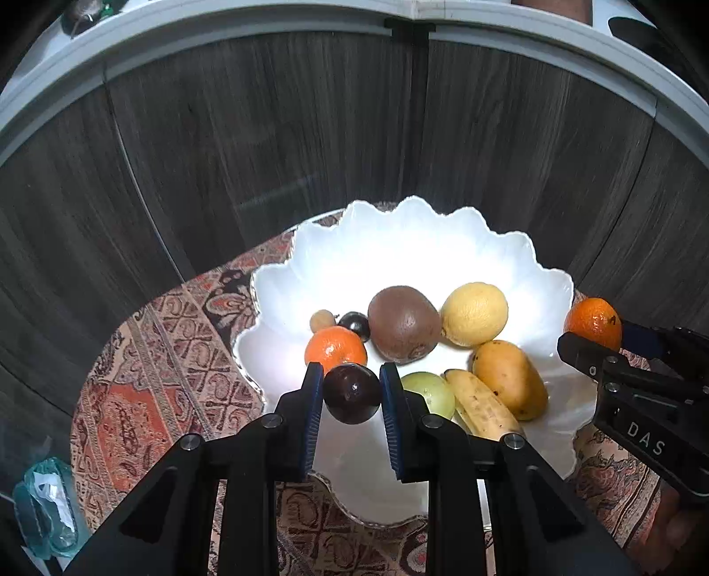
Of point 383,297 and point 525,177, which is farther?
point 525,177

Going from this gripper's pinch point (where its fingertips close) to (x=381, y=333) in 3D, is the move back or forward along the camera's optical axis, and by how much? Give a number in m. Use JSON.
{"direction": "forward", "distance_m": 0.062}

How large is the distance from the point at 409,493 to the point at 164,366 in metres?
0.24

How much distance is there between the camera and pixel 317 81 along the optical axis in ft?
0.91

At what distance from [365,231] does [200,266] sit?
0.26 metres

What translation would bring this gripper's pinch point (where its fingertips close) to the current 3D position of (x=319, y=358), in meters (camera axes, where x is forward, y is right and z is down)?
(0.054, -0.022, 0.005)

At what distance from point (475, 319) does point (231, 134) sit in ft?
1.10

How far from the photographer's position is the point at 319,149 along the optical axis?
363mm

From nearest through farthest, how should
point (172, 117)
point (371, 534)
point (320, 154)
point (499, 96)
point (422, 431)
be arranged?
1. point (422, 431)
2. point (371, 534)
3. point (172, 117)
4. point (499, 96)
5. point (320, 154)

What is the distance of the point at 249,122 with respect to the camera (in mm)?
271

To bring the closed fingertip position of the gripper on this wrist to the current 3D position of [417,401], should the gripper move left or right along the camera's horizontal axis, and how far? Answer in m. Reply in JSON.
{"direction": "right", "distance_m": 0.023}

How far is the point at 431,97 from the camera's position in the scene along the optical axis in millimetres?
343

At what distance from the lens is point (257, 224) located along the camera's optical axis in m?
0.38

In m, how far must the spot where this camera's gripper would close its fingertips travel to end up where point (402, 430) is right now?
0.06

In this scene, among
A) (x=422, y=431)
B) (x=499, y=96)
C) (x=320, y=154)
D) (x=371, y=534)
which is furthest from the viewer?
(x=320, y=154)

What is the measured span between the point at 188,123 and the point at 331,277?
249 mm

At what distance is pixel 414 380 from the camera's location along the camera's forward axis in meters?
0.17

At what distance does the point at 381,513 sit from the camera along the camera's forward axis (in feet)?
0.34

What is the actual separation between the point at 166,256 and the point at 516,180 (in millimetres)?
507

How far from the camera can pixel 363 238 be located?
0.861ft

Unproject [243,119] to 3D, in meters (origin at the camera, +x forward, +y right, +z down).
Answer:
(0.263, -0.133, -0.224)

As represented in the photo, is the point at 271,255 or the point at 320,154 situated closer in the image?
the point at 271,255

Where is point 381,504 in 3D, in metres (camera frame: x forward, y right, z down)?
(0.113, 0.016, 0.106)

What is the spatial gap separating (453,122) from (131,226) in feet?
1.59

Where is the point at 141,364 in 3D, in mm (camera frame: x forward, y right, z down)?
(215, -217, 66)

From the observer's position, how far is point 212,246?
35.3cm

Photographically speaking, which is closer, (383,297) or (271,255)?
(383,297)
